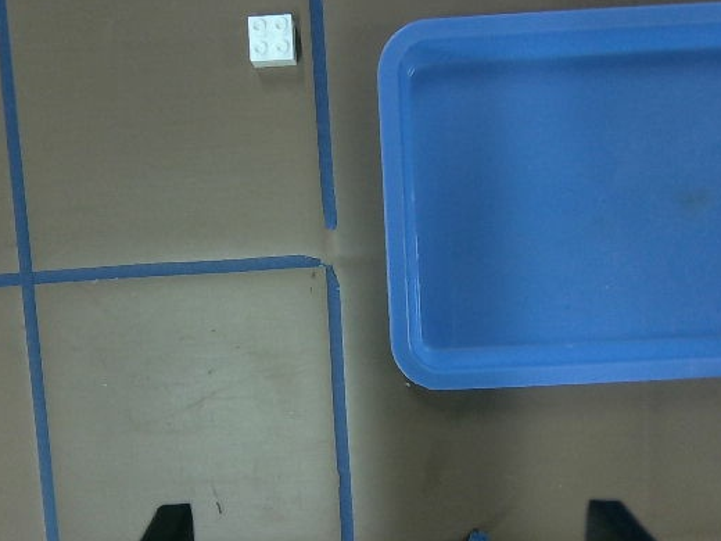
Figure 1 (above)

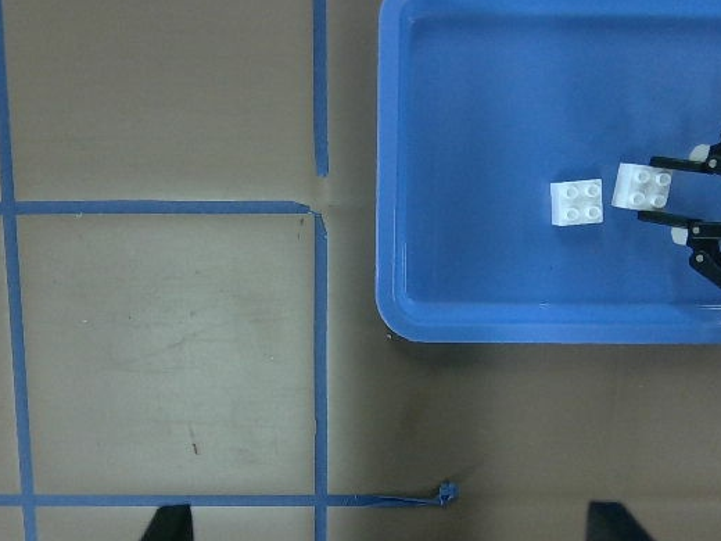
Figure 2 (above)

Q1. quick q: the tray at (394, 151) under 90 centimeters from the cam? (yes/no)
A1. yes

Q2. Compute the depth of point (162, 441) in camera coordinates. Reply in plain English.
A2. About 52.2 centimeters.

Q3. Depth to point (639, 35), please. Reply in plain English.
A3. Maybe 48.5 centimeters.

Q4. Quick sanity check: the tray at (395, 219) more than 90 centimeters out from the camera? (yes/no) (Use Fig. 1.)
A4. no

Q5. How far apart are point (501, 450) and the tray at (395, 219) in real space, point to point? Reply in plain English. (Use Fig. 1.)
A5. I get 20.5 centimeters.

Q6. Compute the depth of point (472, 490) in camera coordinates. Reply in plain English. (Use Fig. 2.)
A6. Roughly 53.0 centimeters from the viewpoint.

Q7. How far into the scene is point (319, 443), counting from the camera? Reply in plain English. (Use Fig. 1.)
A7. 51.5 centimeters from the camera.

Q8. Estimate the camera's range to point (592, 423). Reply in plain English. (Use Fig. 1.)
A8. The depth is 51.0 centimeters.

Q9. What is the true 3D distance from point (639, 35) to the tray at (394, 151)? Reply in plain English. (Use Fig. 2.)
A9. ~20.7 centimeters

